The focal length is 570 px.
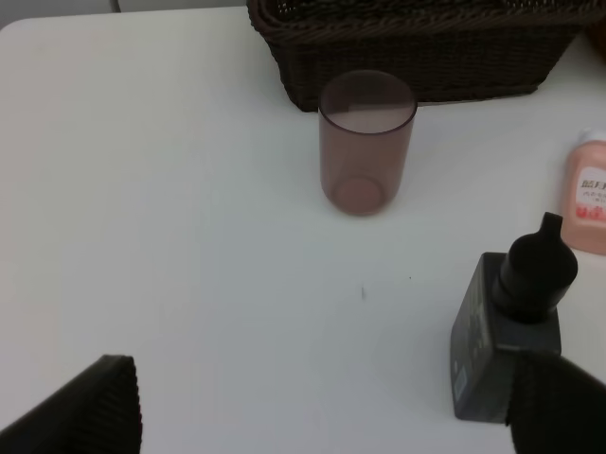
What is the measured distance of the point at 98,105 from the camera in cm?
52.9

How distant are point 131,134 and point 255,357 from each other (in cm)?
24.5

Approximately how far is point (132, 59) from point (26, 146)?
0.467 feet

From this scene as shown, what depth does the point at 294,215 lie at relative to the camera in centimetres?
44.3

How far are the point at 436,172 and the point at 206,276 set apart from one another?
204mm

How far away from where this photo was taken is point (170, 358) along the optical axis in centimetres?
36.8

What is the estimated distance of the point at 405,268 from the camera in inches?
16.17

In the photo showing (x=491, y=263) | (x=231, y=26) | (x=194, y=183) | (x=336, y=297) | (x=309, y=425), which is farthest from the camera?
(x=231, y=26)

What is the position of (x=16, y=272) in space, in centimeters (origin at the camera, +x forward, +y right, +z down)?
(41.2, -20.7, 3.0)

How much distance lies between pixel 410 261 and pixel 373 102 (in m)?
0.116

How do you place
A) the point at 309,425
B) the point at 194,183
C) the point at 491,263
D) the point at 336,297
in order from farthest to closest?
the point at 194,183 → the point at 336,297 → the point at 309,425 → the point at 491,263

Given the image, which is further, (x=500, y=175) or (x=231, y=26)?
(x=231, y=26)

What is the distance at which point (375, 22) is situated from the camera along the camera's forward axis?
433 mm

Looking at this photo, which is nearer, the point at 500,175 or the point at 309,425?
the point at 309,425

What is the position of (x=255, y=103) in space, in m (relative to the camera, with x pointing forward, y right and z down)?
(0.529, -0.049, -0.117)

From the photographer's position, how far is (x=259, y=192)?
459mm

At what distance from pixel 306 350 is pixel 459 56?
10.74 inches

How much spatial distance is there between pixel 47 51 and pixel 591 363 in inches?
21.93

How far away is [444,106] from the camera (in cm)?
52.4

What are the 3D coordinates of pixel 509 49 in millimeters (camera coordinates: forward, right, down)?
(470, 163, -147)

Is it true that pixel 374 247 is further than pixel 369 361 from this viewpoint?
Yes

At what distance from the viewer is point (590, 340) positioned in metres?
0.372

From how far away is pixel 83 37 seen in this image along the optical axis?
59.8 centimetres
